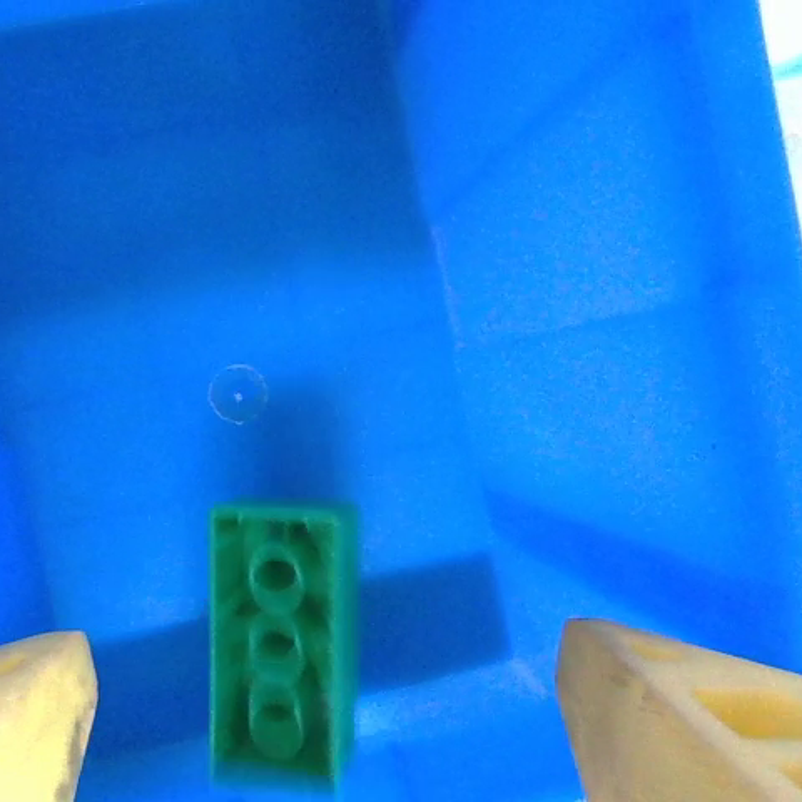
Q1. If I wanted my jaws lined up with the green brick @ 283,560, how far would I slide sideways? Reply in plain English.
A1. I'd say 0.8cm left.

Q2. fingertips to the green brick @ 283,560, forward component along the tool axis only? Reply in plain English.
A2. About 4.6cm along the axis.

